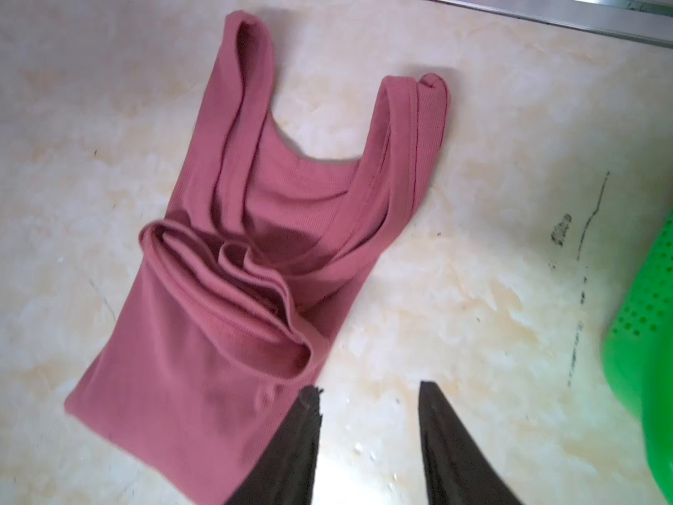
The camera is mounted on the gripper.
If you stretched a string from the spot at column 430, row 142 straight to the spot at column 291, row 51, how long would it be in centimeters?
~15.8 cm
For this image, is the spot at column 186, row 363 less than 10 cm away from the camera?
no
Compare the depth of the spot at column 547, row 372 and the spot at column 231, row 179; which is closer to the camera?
the spot at column 547, row 372
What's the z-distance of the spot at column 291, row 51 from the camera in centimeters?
~26.1 cm
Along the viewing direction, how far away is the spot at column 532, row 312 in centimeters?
~18.7 cm
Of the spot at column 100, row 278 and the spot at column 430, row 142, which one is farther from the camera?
the spot at column 100, row 278
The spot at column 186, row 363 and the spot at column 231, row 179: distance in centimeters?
~14.9 cm
